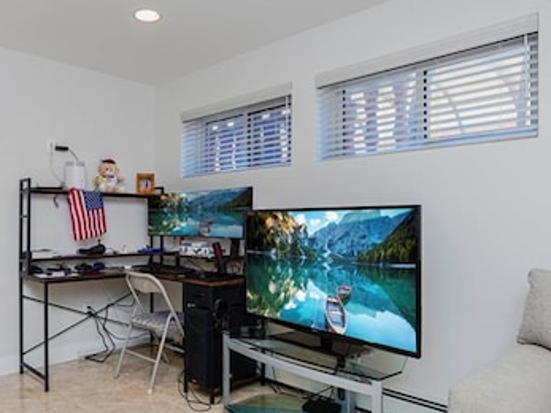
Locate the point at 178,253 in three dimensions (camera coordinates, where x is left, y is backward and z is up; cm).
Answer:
(84, -379, -40)

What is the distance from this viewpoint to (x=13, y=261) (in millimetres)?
3188

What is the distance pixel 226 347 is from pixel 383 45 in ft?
6.44

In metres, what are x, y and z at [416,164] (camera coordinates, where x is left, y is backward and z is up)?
(-0.74, -2.63, 0.22)

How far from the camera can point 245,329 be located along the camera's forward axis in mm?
2806

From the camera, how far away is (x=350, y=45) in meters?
2.91

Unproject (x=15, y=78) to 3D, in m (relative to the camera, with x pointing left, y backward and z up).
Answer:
(1.98, -3.26, 0.97)

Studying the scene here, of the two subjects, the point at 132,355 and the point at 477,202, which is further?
the point at 132,355

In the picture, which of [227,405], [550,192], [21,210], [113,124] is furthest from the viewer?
[113,124]

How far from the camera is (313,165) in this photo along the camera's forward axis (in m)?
3.06

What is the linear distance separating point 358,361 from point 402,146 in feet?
4.03

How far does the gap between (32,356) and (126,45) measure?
2473 mm

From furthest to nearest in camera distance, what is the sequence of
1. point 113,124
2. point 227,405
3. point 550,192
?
point 113,124
point 227,405
point 550,192

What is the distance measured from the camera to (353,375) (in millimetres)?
2088

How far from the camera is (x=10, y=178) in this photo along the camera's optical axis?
3202mm

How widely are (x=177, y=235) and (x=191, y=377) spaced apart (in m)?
1.23

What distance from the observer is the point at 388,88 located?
9.41 ft

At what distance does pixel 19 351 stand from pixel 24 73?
212cm

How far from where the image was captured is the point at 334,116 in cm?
309

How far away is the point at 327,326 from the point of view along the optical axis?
2340mm

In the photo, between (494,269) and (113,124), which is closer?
(494,269)

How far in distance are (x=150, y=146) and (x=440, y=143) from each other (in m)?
2.62
